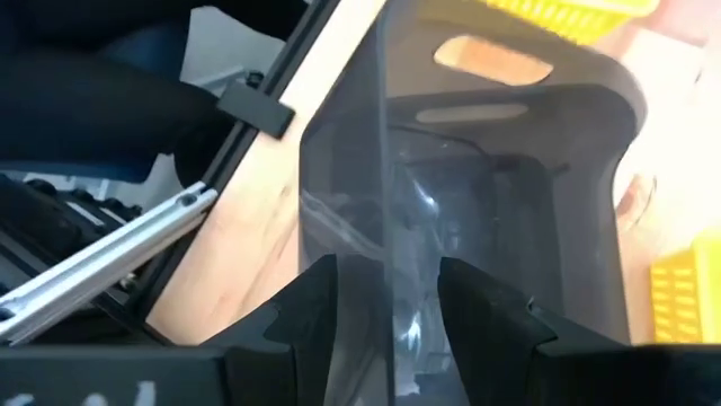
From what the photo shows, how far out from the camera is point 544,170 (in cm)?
23.1

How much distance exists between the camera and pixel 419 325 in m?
0.226

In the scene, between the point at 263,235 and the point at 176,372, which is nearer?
the point at 176,372

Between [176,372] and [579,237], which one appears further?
[579,237]

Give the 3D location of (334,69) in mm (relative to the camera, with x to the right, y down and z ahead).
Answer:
(-18, -103, 274)

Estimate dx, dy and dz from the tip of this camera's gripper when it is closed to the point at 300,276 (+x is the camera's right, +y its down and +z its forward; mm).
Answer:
(-24, -2, -22)

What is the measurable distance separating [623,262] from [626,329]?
41mm

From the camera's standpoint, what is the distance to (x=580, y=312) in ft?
0.711

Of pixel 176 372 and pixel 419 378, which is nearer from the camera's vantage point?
pixel 176 372

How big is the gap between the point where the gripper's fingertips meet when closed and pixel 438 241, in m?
0.134

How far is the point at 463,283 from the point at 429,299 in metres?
0.151

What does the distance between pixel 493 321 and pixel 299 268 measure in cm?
19.7

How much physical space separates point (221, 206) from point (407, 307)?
0.501 feet

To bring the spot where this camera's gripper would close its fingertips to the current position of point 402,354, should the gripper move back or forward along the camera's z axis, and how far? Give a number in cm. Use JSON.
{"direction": "forward", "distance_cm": 11.2}

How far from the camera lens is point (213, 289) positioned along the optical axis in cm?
26.4

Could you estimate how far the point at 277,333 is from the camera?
6.1 cm

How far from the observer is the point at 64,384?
34 mm

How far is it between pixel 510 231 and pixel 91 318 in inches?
11.07

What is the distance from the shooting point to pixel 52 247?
283 millimetres

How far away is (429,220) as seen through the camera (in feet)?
0.782

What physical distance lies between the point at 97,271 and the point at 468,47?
0.279 meters

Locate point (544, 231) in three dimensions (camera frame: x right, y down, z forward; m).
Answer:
(0.117, 0.016, 0.227)

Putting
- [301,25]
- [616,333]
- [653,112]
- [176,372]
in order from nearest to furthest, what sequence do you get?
[176,372]
[616,333]
[653,112]
[301,25]

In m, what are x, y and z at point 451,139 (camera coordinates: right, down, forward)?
(0.061, -0.044, 0.238)

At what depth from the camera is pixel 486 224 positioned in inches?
9.24

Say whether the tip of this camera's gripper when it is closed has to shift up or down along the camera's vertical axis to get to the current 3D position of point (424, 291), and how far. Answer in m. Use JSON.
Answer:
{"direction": "down", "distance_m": 0.035}

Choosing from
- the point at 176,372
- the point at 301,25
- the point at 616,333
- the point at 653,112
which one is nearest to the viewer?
the point at 176,372
